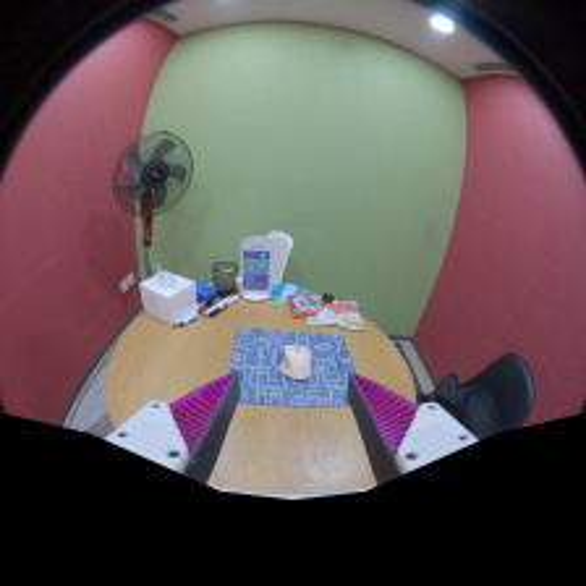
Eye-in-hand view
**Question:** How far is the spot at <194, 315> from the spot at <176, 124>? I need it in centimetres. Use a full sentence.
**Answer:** The distance from the spot at <194, 315> to the spot at <176, 124> is 137 centimeters.

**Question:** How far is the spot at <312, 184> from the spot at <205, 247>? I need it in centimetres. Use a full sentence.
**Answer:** The distance from the spot at <312, 184> to the spot at <205, 247> is 84 centimeters.

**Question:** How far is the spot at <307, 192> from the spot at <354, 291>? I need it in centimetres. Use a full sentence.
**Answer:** The distance from the spot at <307, 192> to the spot at <354, 291> is 80 centimeters.

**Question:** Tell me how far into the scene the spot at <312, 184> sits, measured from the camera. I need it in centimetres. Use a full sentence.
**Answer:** The spot at <312, 184> has a depth from the camera of 132 centimeters.

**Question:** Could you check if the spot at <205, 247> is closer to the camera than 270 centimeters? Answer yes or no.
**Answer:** Yes.

